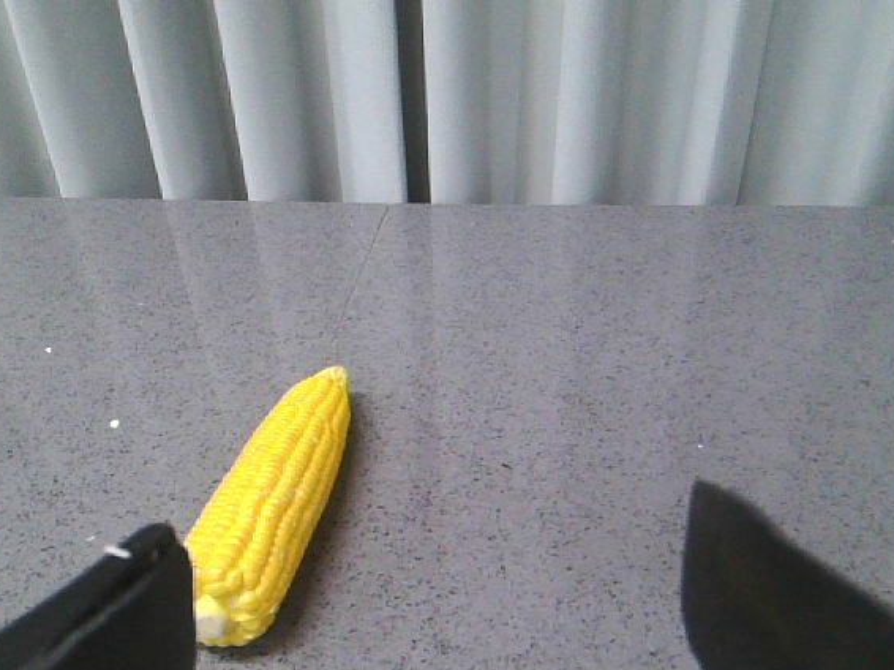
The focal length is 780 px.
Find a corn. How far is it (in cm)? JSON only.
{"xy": [275, 506], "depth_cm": 33.4}
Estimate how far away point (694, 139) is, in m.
0.682
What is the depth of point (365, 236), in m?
0.672
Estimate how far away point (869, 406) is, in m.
0.450
